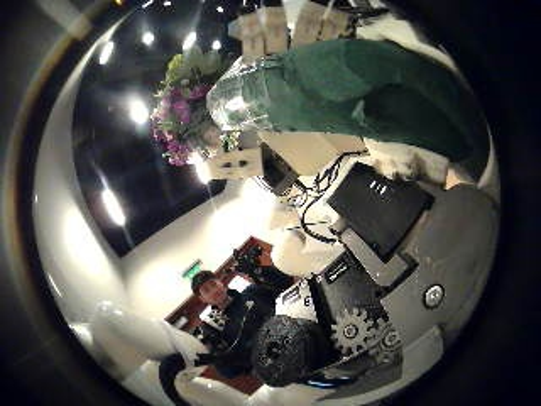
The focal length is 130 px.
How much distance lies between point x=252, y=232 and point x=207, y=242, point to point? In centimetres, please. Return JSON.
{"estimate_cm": 73.8}
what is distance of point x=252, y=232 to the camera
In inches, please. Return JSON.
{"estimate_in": 79.8}
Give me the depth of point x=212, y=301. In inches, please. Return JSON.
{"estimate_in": 24.2}
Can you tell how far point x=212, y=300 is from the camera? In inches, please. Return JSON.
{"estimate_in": 24.1}
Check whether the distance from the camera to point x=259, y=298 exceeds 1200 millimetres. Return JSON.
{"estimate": false}
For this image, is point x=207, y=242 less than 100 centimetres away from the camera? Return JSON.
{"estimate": false}
